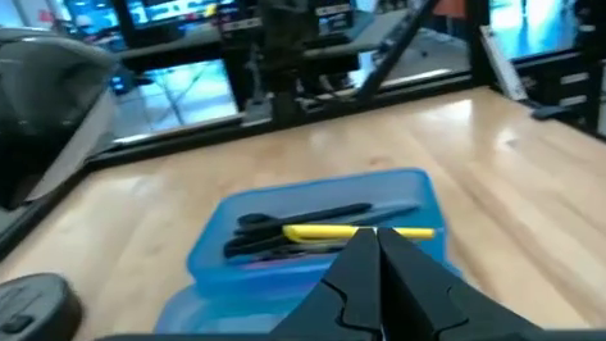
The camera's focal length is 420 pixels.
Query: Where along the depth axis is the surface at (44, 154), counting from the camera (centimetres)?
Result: 27.0 cm
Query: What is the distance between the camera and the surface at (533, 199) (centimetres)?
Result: 40.2 cm
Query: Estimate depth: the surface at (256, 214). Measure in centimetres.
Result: 46.4 cm
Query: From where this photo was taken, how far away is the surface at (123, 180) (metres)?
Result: 0.719 m
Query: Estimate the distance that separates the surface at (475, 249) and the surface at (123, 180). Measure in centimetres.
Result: 58.2 cm
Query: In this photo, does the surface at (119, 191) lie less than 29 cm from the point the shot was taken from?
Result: no
